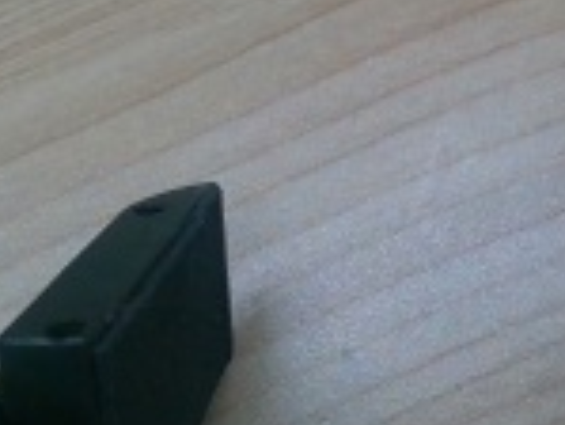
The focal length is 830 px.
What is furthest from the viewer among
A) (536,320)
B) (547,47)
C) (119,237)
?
(547,47)

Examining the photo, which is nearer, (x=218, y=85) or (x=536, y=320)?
(x=536, y=320)

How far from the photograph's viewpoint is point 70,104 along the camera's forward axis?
0.131m

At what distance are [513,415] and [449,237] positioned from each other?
0.085 ft

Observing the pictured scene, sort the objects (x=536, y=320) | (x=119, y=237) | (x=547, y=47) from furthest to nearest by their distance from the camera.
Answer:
(x=547, y=47) > (x=536, y=320) > (x=119, y=237)

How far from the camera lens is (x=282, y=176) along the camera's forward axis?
12.0 cm

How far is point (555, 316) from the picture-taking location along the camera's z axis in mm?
104

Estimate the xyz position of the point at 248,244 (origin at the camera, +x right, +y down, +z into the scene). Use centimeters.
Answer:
(-0.4, 0.4, 11.6)

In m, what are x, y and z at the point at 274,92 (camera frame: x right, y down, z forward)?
(-0.001, -0.018, 0.128)

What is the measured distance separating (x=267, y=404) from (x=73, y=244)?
0.118 ft

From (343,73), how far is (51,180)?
0.046 m

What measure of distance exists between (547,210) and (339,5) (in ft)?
0.160

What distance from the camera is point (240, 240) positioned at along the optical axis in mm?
117

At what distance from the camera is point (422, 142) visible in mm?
120

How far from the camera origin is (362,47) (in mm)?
130

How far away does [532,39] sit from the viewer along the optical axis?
126 millimetres

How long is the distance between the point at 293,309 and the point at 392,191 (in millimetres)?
22

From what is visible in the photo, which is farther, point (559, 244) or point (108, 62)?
point (108, 62)

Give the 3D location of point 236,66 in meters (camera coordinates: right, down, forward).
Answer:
(-0.007, -0.023, 0.131)

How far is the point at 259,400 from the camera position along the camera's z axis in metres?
0.105

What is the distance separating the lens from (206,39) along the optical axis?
134 millimetres

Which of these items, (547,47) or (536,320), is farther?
(547,47)

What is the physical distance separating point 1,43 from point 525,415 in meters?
0.099
